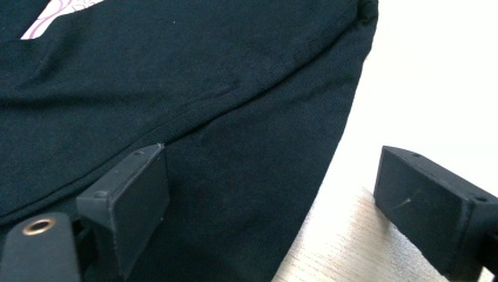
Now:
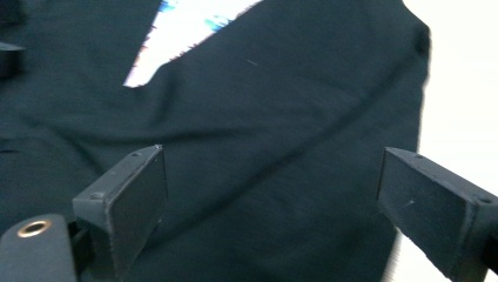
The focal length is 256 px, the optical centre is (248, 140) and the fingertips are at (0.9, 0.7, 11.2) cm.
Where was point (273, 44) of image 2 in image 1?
[201, 2]
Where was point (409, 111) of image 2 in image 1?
[340, 84]
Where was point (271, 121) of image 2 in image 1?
[178, 88]
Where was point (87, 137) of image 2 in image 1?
out of view
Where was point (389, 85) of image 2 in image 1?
[323, 55]
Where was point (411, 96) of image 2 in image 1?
[345, 69]
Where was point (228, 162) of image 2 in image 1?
[114, 133]
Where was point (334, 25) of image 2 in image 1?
out of view
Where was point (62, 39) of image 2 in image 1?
out of view
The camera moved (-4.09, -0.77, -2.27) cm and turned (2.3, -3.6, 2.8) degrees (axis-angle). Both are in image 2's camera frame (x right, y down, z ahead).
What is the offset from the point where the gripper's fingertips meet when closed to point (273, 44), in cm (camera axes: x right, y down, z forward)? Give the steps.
In image 1: (201, 2)
Lens distortion: small
With the camera's turn undone = (201, 2) rotated by (-2.3, 3.6, -2.8) degrees = (212, 18)
Parallax in x = 212 − 273 = -61 px
Pixels from centre = 212 − 248 = -36 px
Depth = (focal length × move right − pixels from centre × move ahead) ÷ parallax = (256 × (-4.09) − (-36) × (-2.27)) ÷ (-61) = (-1047.04 − 81.72) ÷ (-61) = -1128.76 ÷ (-61) = 18.5 cm
Right of the camera = (x − centre x) × depth ÷ focal length = (273 − 248) × 18.5 ÷ 256 = 1.8 cm
Down from the camera = (y − centre y) × depth ÷ focal length = (44 − 140) × 18.5 ÷ 256 = -6.9 cm
Offset = (right, down, depth) − fingertips = (1.8, -6.9, 18.5) − (0.9, 0.7, 11.2) = (0.9, -7.6, 7.3) cm
Between the fingers? no
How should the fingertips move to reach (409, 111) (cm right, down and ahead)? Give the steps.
In image 1: (340, 84)
Lens distortion: small
With the camera's turn undone = (340, 84) rotated by (-2.3, 3.6, -2.8) degrees = (355, 89)
Parallax in x = 355 − 409 = -54 px
Pixels from centre = 355 − 248 = 107 px
Depth = (focal length × move right − pixels from centre × move ahead) ÷ parallax = (256 × (-4.09) − 107 × (-2.27)) ÷ (-54) = (-1047.04 − (-242.89)) ÷ (-54) = -804.15 ÷ (-54) = 14.9 cm
Right of the camera = (x − centre x) × depth ÷ focal length = (409 − 248) × 14.9 ÷ 256 = 9.4 cm
Down from the camera = (y − centre y) × depth ÷ focal length = (111 − 140) × 14.9 ÷ 256 = -1.7 cm
Offset = (right, down, depth) − fingertips = (9.4, -1.7, 14.9) − (0.9, 0.7, 11.2) = (8.5, -2.4, 3.7) cm
Between the fingers? no
